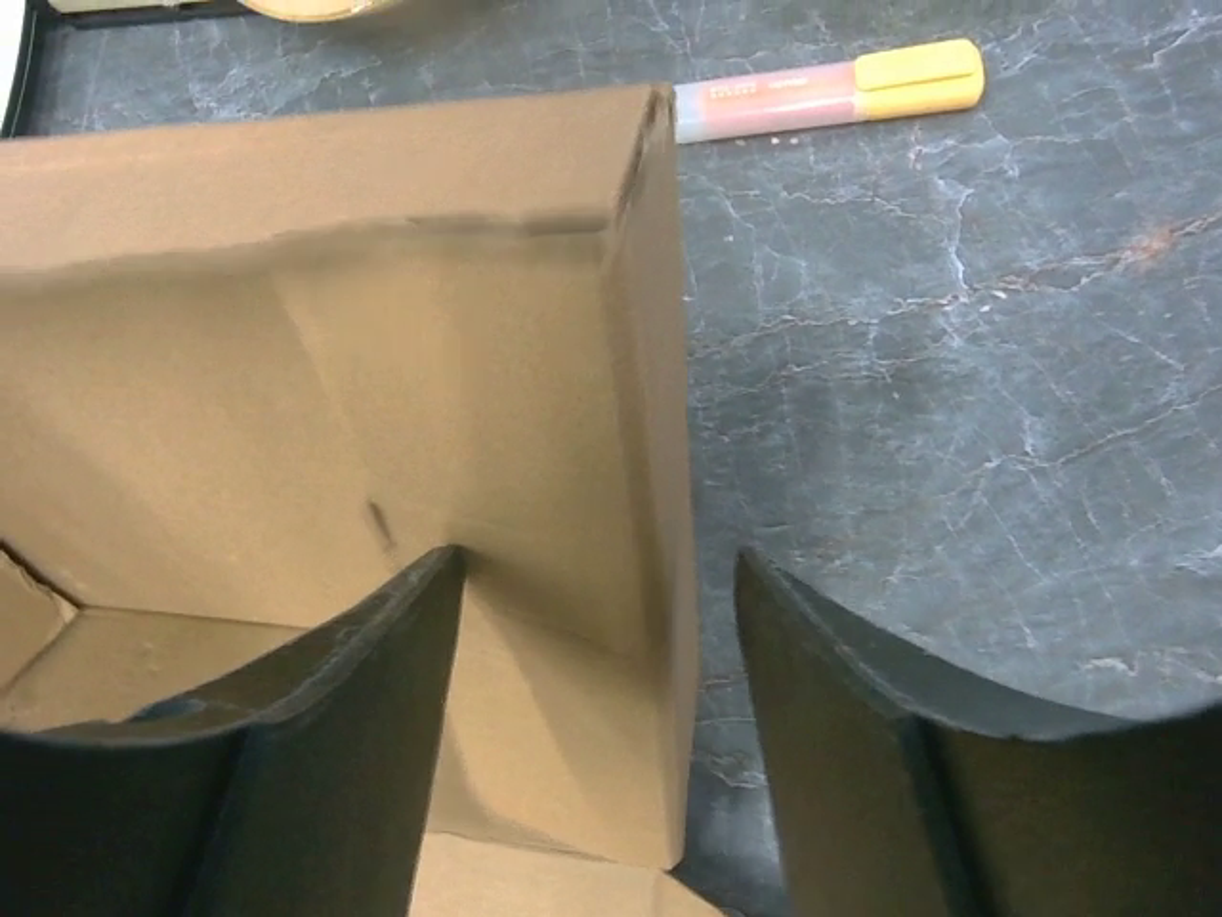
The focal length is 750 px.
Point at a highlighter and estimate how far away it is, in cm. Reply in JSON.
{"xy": [831, 94], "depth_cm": 27.2}
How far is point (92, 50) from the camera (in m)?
0.375
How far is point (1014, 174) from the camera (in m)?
0.265
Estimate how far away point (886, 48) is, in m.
0.288
